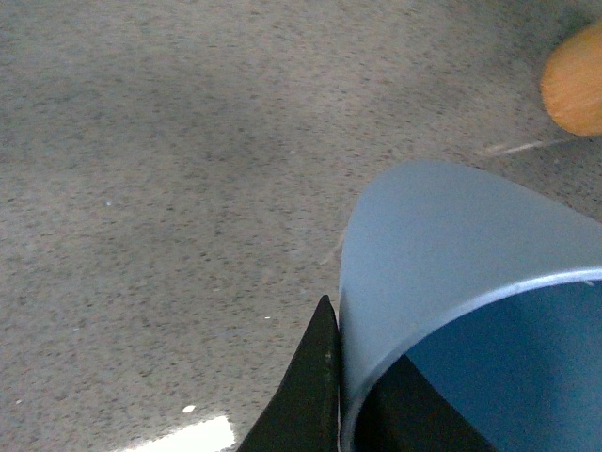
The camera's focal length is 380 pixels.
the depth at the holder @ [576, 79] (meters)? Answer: 0.244 meters
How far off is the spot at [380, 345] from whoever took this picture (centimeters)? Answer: 6.7 centimeters
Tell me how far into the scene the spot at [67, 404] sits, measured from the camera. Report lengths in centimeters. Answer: 26.4 centimeters
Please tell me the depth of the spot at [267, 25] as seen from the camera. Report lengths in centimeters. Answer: 27.6 centimeters
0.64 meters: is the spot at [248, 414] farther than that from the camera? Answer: No
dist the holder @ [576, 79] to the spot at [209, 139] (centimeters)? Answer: 25.1 centimeters
